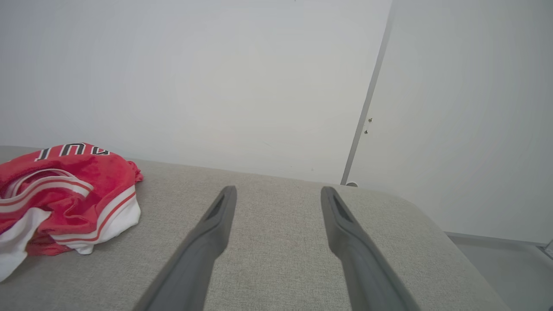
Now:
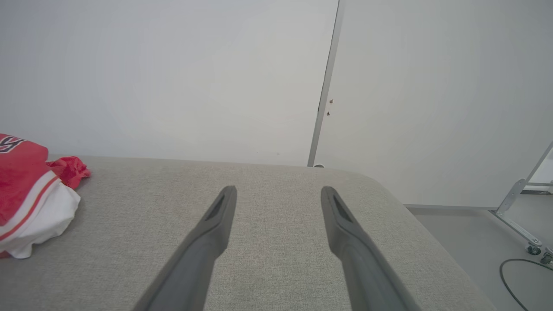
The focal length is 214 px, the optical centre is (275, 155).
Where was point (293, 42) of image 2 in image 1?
[336, 61]
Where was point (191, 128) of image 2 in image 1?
[231, 139]
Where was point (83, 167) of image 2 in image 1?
[137, 172]
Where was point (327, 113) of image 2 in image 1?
[365, 131]
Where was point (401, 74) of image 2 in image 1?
[447, 96]
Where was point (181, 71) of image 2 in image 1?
[226, 85]
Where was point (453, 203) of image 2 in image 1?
[498, 235]
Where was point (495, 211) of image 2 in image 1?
[544, 248]
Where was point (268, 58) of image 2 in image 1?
[310, 76]
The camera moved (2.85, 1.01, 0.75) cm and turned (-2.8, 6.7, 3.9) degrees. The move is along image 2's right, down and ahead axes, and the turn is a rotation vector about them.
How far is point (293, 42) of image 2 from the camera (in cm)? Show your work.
Same point in image 1: (336, 61)
Lens distortion: small
With the camera's turn undone = (336, 61) rotated by (2.8, -6.7, -3.9) degrees = (304, 48)
Parallax in x = 304 - 293 = 11 px
Pixels from centre = 304 - 275 = 29 px
Depth = (focal length * move right - pixels from centre * move ahead) / parallax = (214 * 2.85 - 29 * 0.75) / 11 = (609.9 - 21.75) / 11 = 588.15 / 11 = 53.5 cm
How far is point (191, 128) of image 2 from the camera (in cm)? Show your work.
Same point in image 1: (231, 139)
Lens distortion: small
With the camera's turn undone = (231, 139) rotated by (2.8, -6.7, -3.9) degrees = (202, 132)
Parallax in x = 202 - 191 = 11 px
Pixels from centre = 202 - 275 = -73 px
Depth = (focal length * move right - pixels from centre * move ahead) / parallax = (214 * 2.85 - (-73) * 0.75) / 11 = (609.9 - (-54.75)) / 11 = 664.65 / 11 = 60.4 cm
